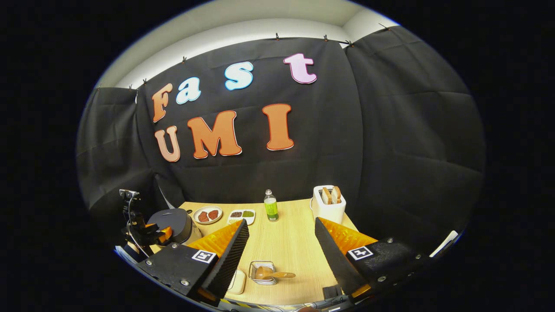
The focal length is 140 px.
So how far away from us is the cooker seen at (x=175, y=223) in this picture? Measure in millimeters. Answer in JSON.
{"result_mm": 398}

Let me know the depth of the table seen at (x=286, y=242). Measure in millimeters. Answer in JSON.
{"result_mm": 506}

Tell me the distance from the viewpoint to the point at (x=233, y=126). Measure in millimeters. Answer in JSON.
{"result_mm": 817}

